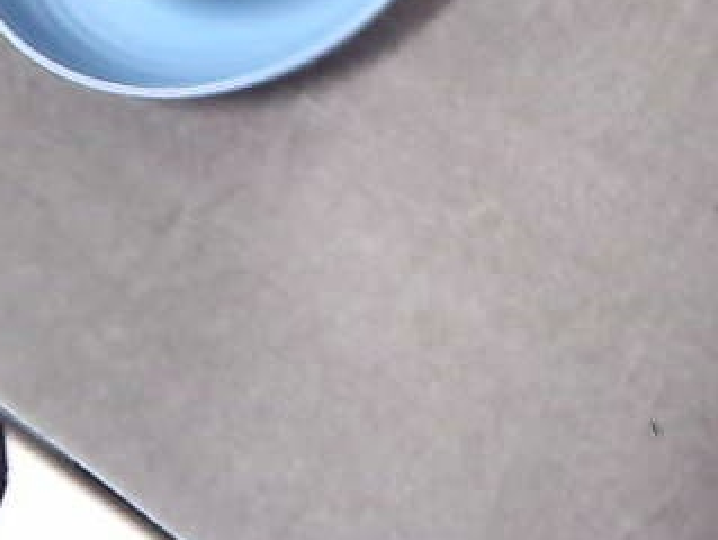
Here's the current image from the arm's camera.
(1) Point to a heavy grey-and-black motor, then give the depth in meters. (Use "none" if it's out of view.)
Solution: none
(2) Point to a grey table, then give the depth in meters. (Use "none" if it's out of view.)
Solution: (x=586, y=203), 0.328 m
